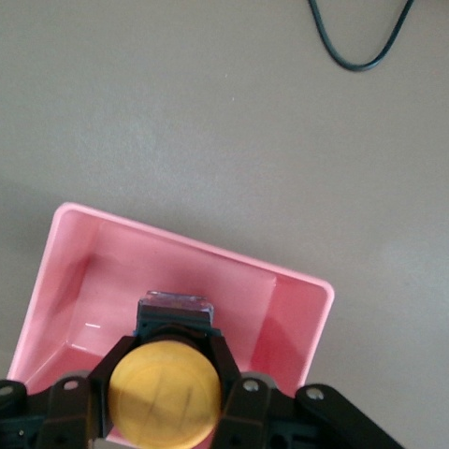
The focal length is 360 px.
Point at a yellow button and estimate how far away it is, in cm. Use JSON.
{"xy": [164, 385], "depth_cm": 12.2}
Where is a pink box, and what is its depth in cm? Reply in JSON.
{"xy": [104, 259], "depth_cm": 24.9}
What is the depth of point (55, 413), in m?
0.098
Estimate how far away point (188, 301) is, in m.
0.194
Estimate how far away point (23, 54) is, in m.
0.237
